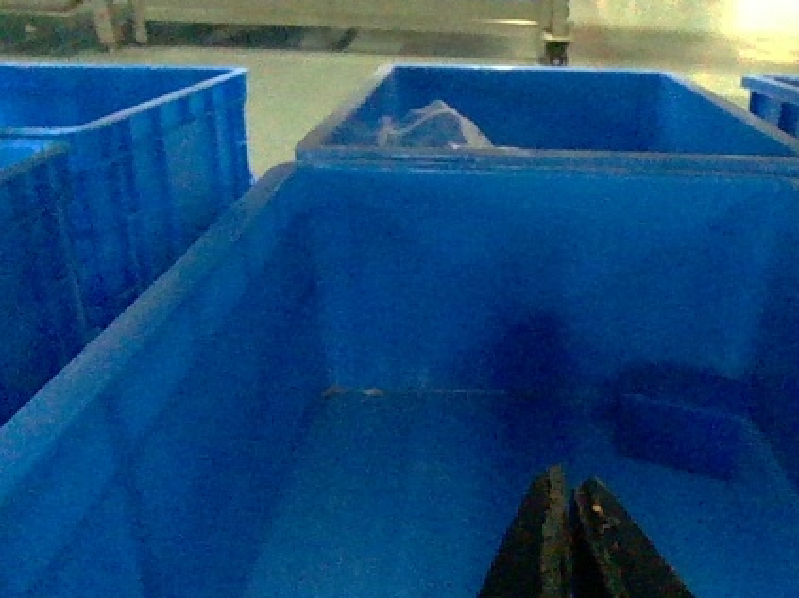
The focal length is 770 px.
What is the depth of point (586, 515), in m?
0.090
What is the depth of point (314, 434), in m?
0.467
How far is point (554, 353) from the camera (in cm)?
50.6
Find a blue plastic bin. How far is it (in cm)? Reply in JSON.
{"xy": [641, 102], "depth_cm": 89.2}
